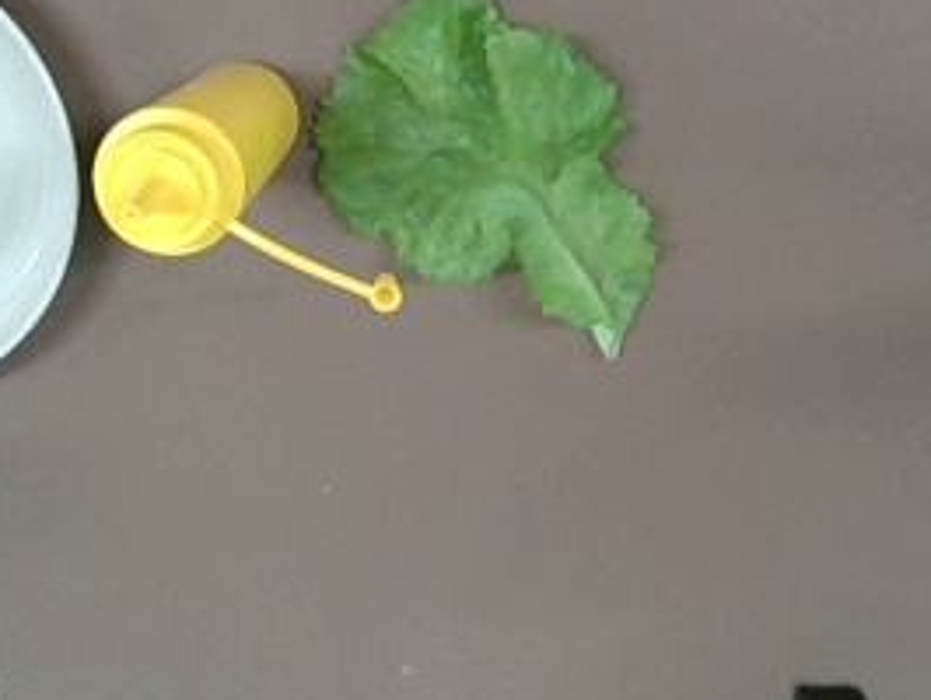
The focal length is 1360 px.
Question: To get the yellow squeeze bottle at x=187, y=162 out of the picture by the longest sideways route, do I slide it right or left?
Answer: right

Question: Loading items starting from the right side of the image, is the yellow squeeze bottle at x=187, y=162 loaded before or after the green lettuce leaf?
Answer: after

